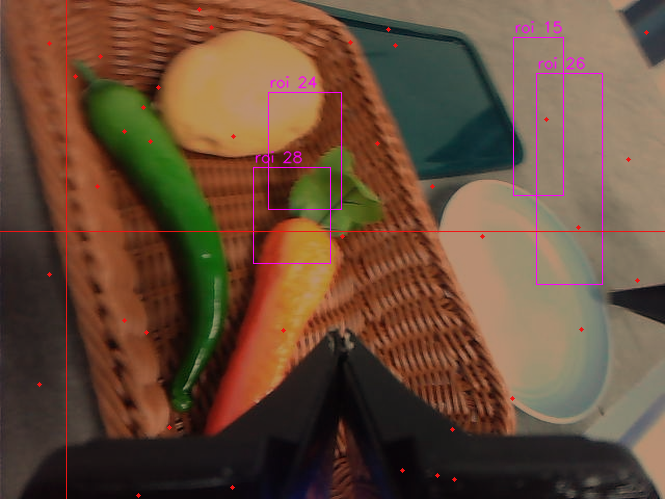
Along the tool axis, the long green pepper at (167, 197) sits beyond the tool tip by 10.4 centimetres.
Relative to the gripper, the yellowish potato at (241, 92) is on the left.
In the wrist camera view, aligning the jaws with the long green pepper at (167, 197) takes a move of 8.2 centimetres left and 1.6 centimetres up.
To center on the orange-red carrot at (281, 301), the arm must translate left.
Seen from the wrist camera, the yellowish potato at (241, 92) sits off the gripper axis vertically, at 6.2 centimetres up.
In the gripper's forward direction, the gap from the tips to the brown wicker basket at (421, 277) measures 14.4 centimetres.
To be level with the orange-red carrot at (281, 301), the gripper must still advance 9.3 centimetres.
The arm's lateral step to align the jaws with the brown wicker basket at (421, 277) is 4.8 centimetres right.
